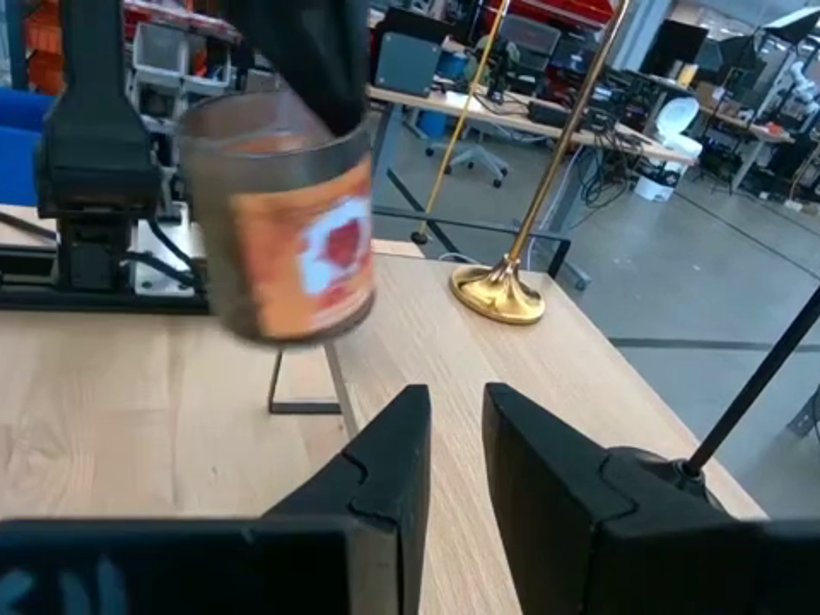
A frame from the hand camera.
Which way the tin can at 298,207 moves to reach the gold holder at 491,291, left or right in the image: right.
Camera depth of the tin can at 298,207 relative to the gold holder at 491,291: closer.
